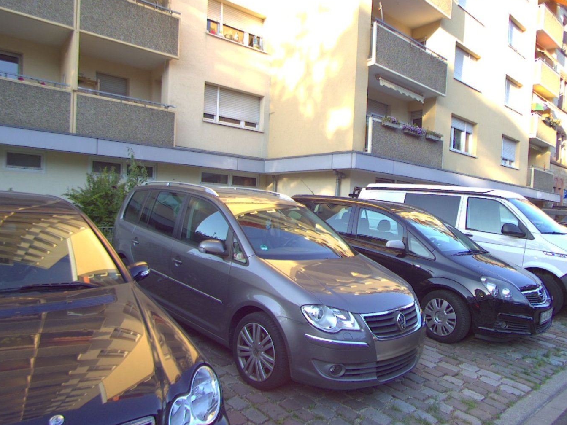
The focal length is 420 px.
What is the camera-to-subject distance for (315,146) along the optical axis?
13.7 m

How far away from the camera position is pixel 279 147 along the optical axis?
15.0 metres

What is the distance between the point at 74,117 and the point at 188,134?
3.47 m

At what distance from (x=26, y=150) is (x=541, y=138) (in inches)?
969

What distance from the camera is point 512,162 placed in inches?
850

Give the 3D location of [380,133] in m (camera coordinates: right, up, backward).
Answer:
(2.96, 2.31, -12.87)

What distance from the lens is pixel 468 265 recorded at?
200 inches

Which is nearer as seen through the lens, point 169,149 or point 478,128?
point 169,149

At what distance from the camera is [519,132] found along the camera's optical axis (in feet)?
70.0

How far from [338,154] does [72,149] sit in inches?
281

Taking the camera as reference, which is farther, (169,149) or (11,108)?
(169,149)

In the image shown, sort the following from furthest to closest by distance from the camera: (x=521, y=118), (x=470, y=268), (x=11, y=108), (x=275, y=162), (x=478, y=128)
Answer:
(x=521, y=118), (x=478, y=128), (x=275, y=162), (x=11, y=108), (x=470, y=268)

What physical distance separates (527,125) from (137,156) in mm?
19877

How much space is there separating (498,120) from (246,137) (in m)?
12.2

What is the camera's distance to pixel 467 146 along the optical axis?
1801 cm

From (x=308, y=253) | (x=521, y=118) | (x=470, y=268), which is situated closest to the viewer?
(x=308, y=253)

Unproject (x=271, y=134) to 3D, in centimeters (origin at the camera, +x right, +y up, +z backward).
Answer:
(-46, 274, -1536)

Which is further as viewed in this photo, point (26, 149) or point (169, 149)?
point (169, 149)

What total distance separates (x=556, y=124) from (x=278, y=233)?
24819 mm

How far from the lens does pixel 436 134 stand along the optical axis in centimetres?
1484

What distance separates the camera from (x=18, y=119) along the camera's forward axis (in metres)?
10.2

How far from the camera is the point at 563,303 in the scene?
7.29 m

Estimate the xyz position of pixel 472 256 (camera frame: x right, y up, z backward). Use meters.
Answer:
(2.36, -0.53, -5.25)
